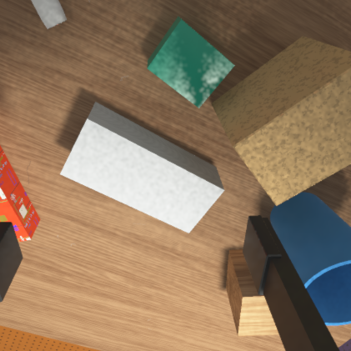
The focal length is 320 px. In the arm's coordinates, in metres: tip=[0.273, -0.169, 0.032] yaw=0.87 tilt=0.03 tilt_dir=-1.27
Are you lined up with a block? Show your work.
Block: at (142, 170)
Where the gripper would land: (138, 155)
Offset right in the picture ≈ 0.001 m
Offset up in the picture ≈ -0.012 m
Picture right, in the arm's axes = (cos(yaw), sin(yaw)) = (cos(0.87), sin(0.87)) = (0.645, 0.764)
Picture up, in the arm's axes = (-sin(yaw), cos(yaw)) = (-0.764, 0.645)
Move = offset right * picture right + offset up * picture up = 0.001 * (0.645, 0.764) + (-0.012) * (-0.764, 0.645) = (0.010, -0.007) m
Goal = tip + move = (0.273, -0.169) + (0.010, -0.007) = (0.283, -0.176) m
Length of the move = sqrt(0.010^2 + (-0.007)^2) = 0.012 m
Lined up (within 0.02 m)? 0.012 < 0.02, so yes
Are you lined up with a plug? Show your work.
Plug: at (46, 5)
Where the gripper would land: (138, 155)
Offset right in the picture ≈ -0.053 m
Offset up in the picture ≈ 0.090 m
Picture right, in the arm's axes = (cos(yaw), sin(yaw)) = (cos(0.87), sin(0.87)) = (0.645, 0.764)
Picture up, in the arm's axes = (-sin(yaw), cos(yaw)) = (-0.764, 0.645)
Move = offset right * picture right + offset up * picture up = -0.053 * (0.645, 0.764) + 0.090 * (-0.764, 0.645) = (-0.103, 0.018) m
Goal = tip + move = (0.273, -0.169) + (-0.103, 0.018) = (0.170, -0.151) m
Length of the move = sqrt((-0.103)^2 + 0.018^2) = 0.105 m
Lined up (within 0.02 m)? 0.105 >= 0.02, so no
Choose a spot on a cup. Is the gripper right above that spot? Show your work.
Cup: at (330, 248)
Where the gripper would land: (138, 155)
Offset right in the picture ≈ 0.128 m
Offset up in the picture ≈ -0.051 m
Picture right, in the arm's axes = (cos(yaw), sin(yaw)) = (cos(0.87), sin(0.87)) = (0.645, 0.764)
Picture up, in the arm's axes = (-sin(yaw), cos(yaw)) = (-0.764, 0.645)
Move = offset right * picture right + offset up * picture up = 0.128 * (0.645, 0.764) + (-0.051) * (-0.764, 0.645) = (0.122, 0.065) m
Goal = tip + move = (0.273, -0.169) + (0.122, 0.065) = (0.395, -0.104) m
Length of the move = sqrt(0.122^2 + 0.065^2) = 0.138 m
Lined up (within 0.02 m)? 0.138 >= 0.02, so no
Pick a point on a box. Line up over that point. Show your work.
Box: at (305, 117)
Where the gripper would land: (138, 155)
Offset right in the picture ≈ 0.089 m
Offset up in the picture ≈ 0.041 m
Picture right, in the arm's axes = (cos(yaw), sin(yaw)) = (cos(0.87), sin(0.87)) = (0.645, 0.764)
Picture up, in the arm's axes = (-sin(yaw), cos(yaw)) = (-0.764, 0.645)
Move = offset right * picture right + offset up * picture up = 0.089 * (0.645, 0.764) + 0.041 * (-0.764, 0.645) = (0.026, 0.094) m
Goal = tip + move = (0.273, -0.169) + (0.026, 0.094) = (0.299, -0.075) m
Length of the move = sqrt(0.026^2 + 0.094^2) = 0.098 m
Lined up before the move (within 0.02 m)? 0.098 >= 0.02, so no
